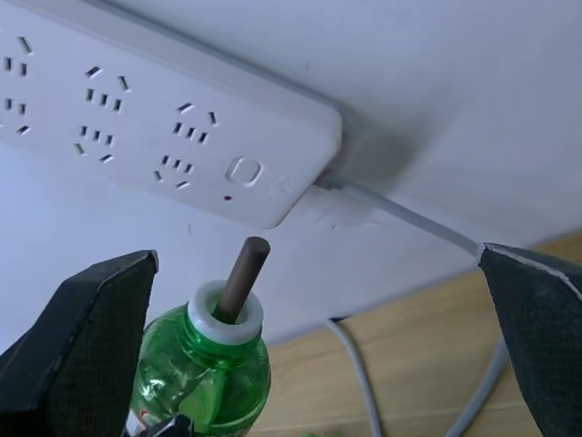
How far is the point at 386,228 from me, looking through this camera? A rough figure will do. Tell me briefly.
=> I'd estimate 13 in.
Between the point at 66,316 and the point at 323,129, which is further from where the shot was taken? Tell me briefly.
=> The point at 323,129 sits farther back.
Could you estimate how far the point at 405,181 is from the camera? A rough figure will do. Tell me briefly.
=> Roughly 11 in.
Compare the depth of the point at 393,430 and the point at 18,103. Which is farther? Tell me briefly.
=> The point at 393,430 is further.
